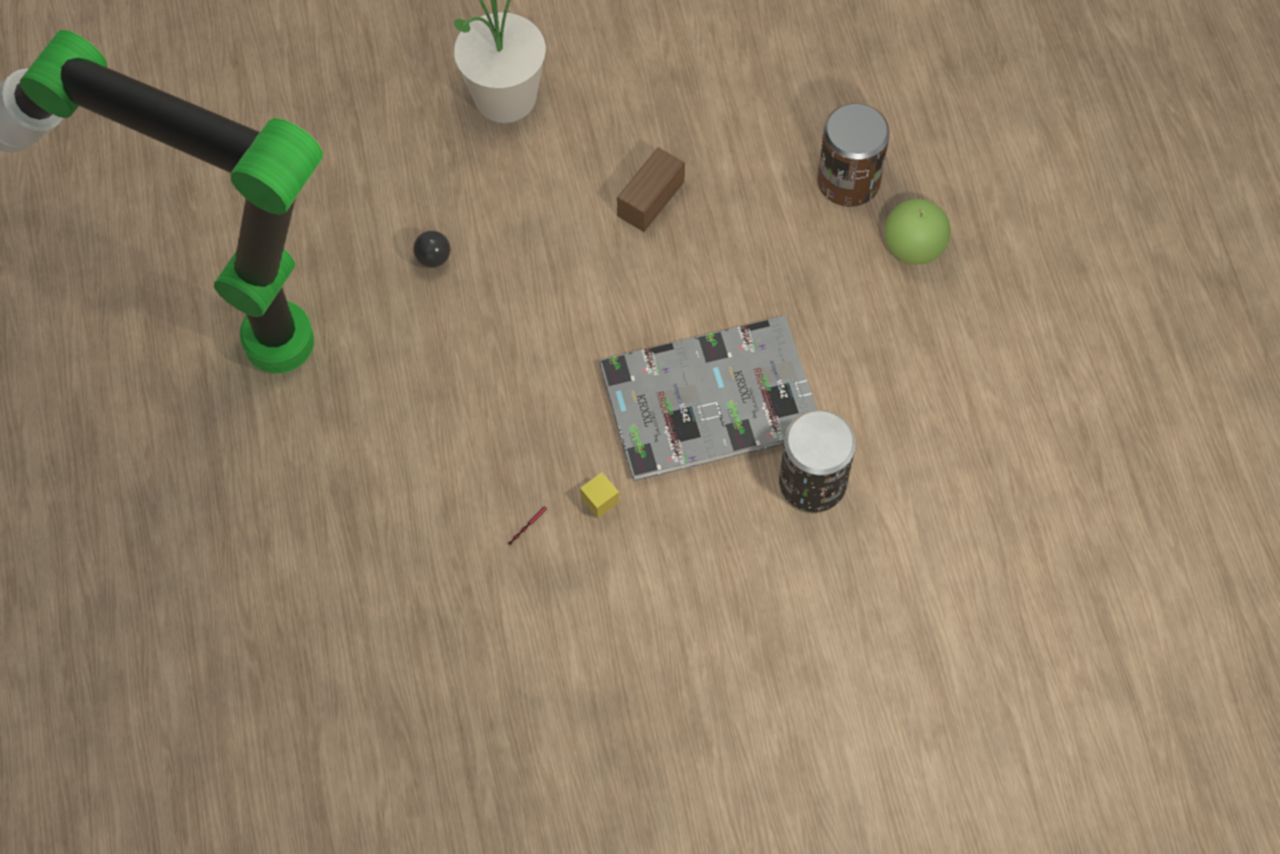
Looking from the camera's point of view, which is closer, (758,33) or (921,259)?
(921,259)

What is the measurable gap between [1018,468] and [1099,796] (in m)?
0.367

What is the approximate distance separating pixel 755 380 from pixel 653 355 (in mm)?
117

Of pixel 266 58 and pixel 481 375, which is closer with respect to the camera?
pixel 481 375

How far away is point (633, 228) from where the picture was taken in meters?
2.330

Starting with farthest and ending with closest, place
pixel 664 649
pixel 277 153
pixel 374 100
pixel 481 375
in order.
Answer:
pixel 374 100, pixel 481 375, pixel 664 649, pixel 277 153

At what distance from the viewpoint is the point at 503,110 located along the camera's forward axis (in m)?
2.359

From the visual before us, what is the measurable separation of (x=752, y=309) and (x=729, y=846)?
611 millimetres

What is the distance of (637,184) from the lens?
2304 millimetres

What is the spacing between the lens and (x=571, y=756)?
6.779 feet

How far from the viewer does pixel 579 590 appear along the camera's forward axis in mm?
2143

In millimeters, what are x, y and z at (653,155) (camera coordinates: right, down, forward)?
(15, -311, 2320)

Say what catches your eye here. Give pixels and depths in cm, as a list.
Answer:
- can [852,154]: 224.2 cm
- book [706,397]: 222.3 cm

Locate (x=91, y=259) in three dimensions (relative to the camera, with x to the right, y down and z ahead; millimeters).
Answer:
(-629, -192, 2318)

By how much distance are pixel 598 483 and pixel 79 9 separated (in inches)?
35.78

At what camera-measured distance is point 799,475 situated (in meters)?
2.100

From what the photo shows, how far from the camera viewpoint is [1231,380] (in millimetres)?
2242

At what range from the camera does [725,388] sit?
2.228m
